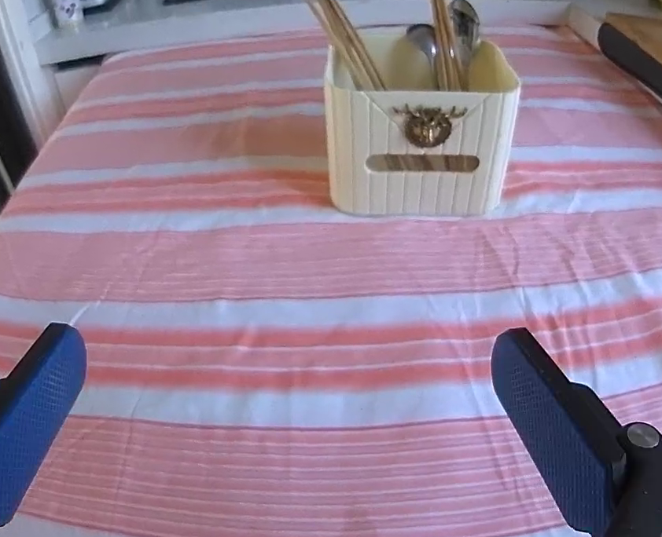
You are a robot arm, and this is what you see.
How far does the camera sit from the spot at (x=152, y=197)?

45.8 centimetres.

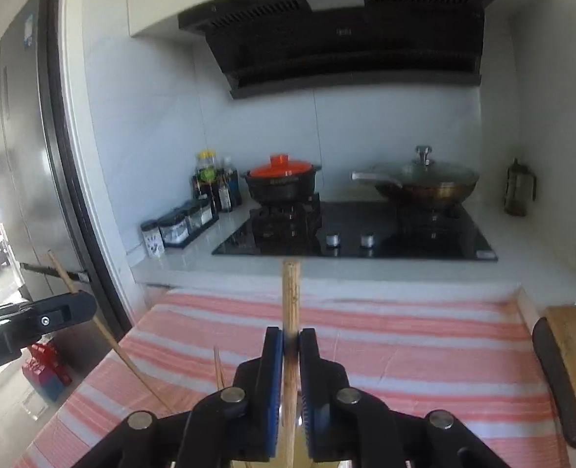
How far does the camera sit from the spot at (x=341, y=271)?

65.3 centimetres.

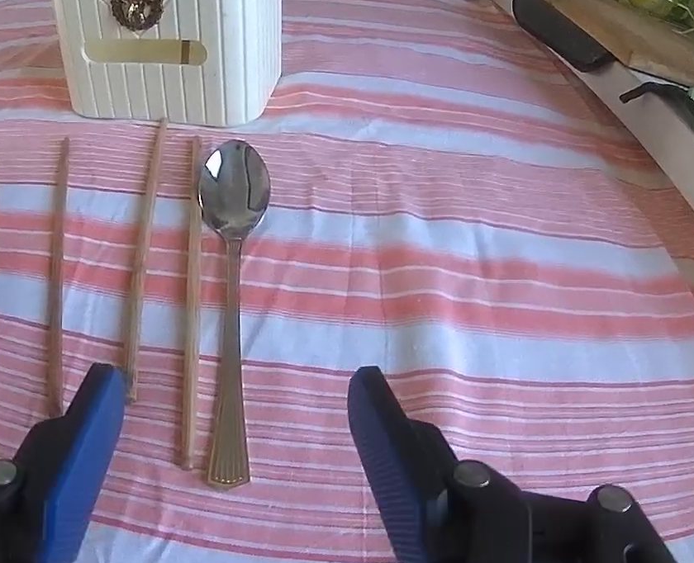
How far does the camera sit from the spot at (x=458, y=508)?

7.4 centimetres.

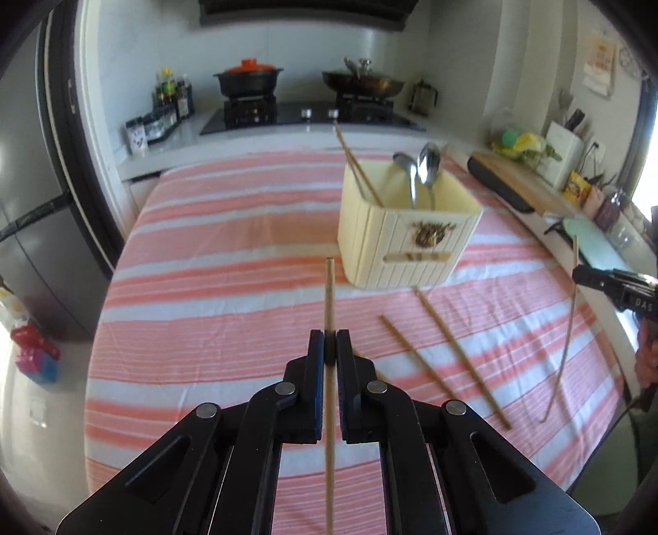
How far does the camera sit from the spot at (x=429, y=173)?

34.1 centimetres.

